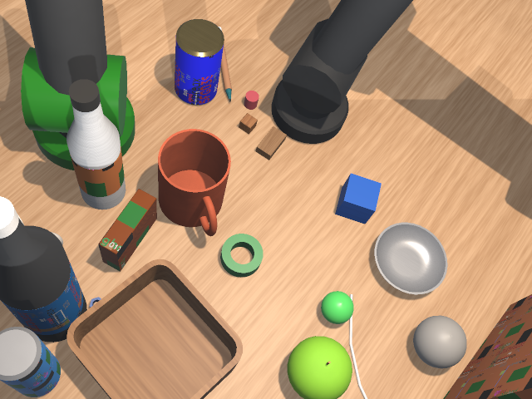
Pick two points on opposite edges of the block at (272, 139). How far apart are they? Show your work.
Physical size ≈ 4.9 cm
Edges: (261, 155), (280, 130)
Size in pixels = √((280 − 261)² + (155 − 130)²) = 31 px
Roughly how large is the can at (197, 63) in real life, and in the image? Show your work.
Physical size ≈ 12.8 cm
Edges: (193, 104), (202, 19)
Size in pixels = √((202 − 193)² + (104 − 19)²) = 85 px
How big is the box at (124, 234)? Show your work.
Physical size ≈ 10.5 cm
Edges: (105, 262), (152, 195)
Size in pixels = √((152 − 105)² + (262 − 195)²) = 82 px
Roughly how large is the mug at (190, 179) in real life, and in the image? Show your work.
Physical size ≈ 13.5 cm
Edges: (180, 225), (201, 130)
Size in pixels = √((201 − 180)² + (225 − 130)²) = 97 px
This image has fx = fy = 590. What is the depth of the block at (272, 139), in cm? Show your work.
Distance from the camera = focal length × physical size ÷ size in pixels = 590 × 4.9 ÷ 31 = 93.3 cm
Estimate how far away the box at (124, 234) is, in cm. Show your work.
Distance from the camera = focal length × physical size ÷ size in pixels = 590 × 10.5 ÷ 82 = 75.5 cm
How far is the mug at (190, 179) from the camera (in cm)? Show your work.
Distance from the camera = focal length × physical size ÷ size in pixels = 590 × 13.5 ÷ 97 = 82.1 cm
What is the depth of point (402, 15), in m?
1.05
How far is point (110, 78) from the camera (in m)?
0.72
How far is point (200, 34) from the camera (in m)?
0.80
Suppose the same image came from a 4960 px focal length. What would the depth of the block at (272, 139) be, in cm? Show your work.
Distance from the camera = focal length × physical size ÷ size in pixels = 4960 × 4.9 ÷ 31 = 784.0 cm
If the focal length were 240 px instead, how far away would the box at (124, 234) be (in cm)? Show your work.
Distance from the camera = focal length × physical size ÷ size in pixels = 240 × 10.5 ÷ 82 = 30.7 cm
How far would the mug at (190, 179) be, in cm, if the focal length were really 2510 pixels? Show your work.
Distance from the camera = focal length × physical size ÷ size in pixels = 2510 × 13.5 ÷ 97 = 349.3 cm
